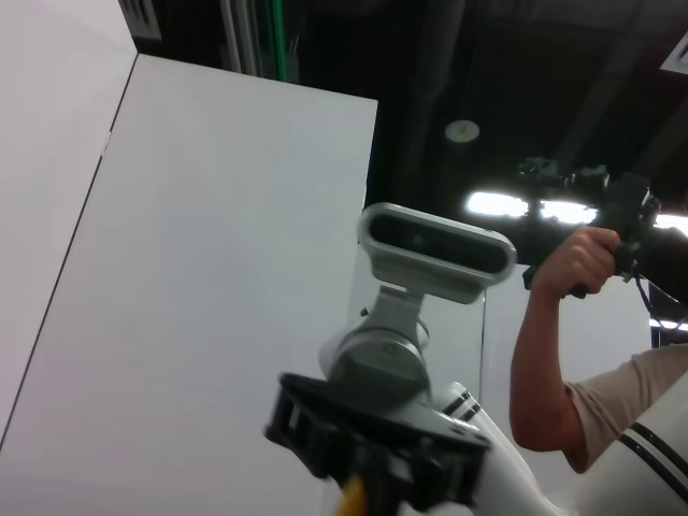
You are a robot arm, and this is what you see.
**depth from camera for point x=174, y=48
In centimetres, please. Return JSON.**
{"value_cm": 316.4}

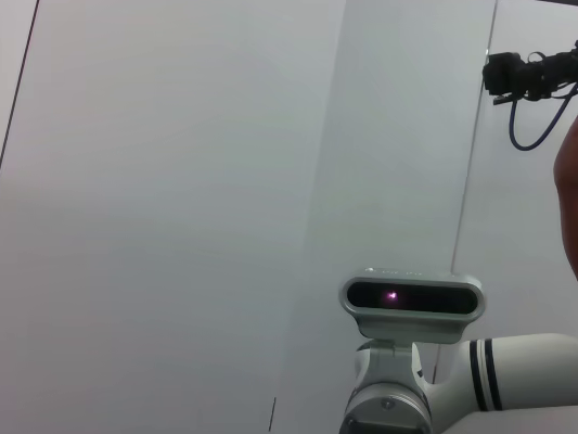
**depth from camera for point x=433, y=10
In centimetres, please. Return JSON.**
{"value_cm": 153.5}

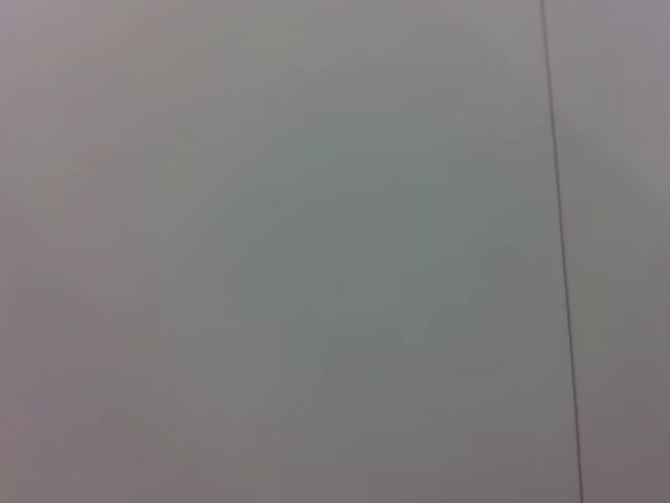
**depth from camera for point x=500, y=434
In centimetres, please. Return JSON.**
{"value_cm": 41.4}

